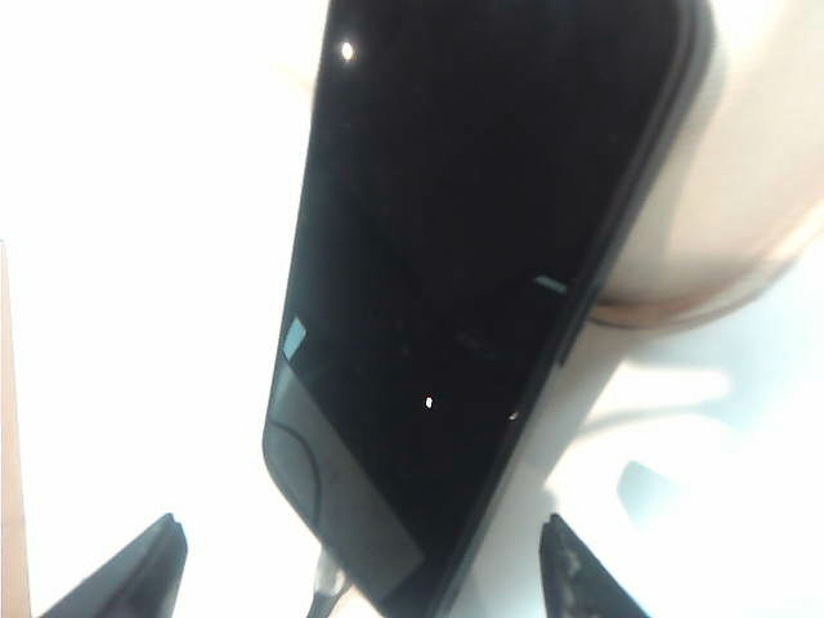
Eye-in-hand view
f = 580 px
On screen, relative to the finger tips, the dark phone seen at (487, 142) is higher.
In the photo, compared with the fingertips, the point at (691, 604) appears lower.
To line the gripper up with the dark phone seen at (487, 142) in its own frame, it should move 2.1 cm to the right and 5.1 cm up.
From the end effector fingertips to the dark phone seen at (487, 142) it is 7.2 cm.
